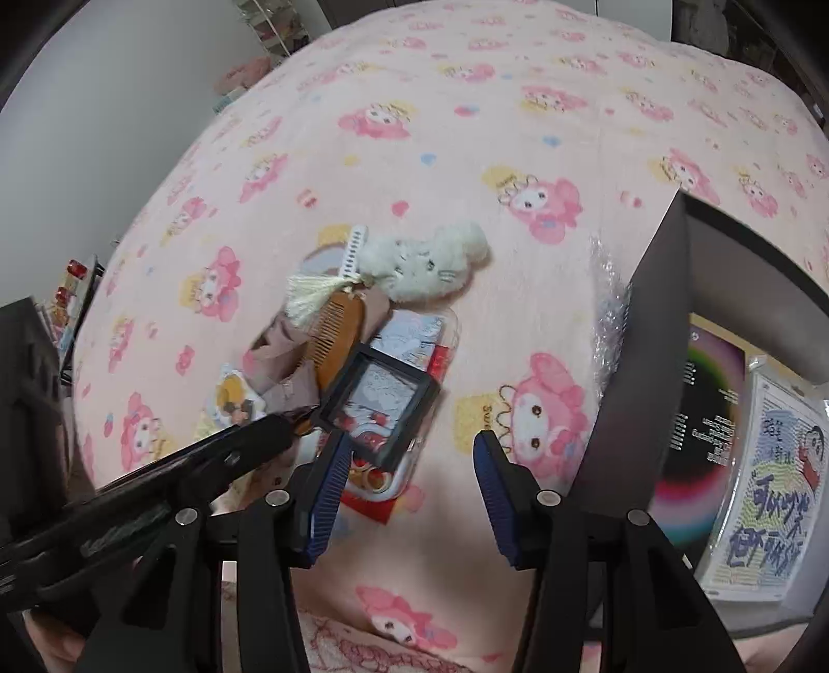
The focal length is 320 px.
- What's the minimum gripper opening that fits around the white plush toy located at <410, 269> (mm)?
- 43 mm
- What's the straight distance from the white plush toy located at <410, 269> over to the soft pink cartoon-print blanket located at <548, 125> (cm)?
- 27 cm
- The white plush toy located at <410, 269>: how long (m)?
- 0.10 m
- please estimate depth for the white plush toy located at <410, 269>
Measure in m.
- 0.23 m
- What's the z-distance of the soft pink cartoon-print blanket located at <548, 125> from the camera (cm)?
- 28 cm
